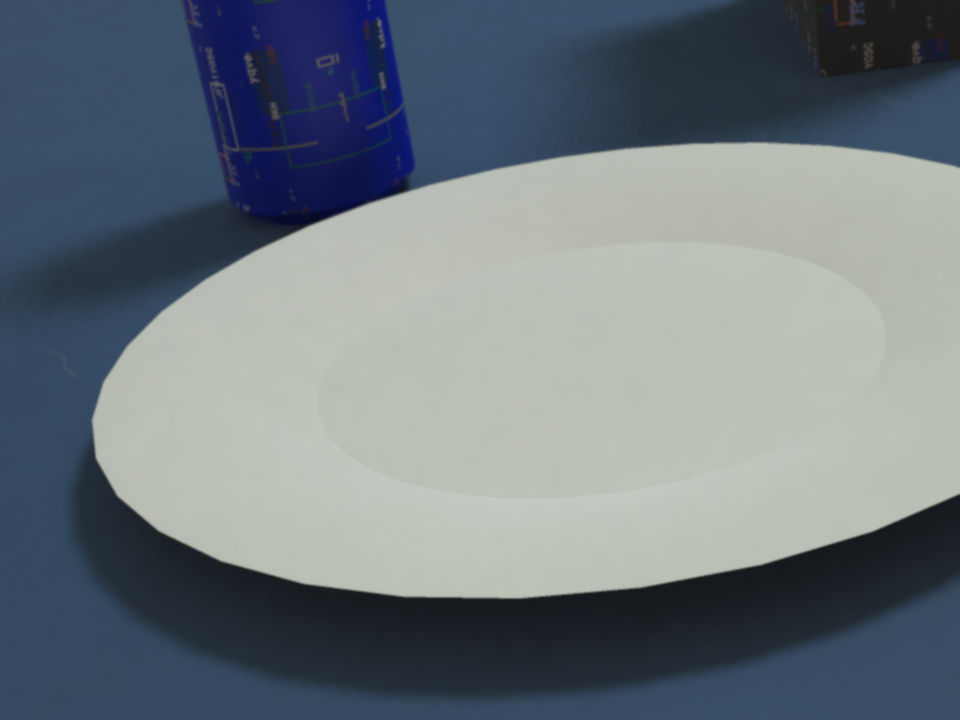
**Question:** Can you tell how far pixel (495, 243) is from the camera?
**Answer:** 419 millimeters

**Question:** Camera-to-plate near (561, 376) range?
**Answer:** 346 millimeters

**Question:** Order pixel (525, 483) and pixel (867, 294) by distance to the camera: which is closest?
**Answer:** pixel (525, 483)

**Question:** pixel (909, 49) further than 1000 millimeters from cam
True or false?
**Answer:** false

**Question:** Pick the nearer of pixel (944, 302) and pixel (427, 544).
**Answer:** pixel (427, 544)

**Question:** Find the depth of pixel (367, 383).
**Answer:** 359 millimeters

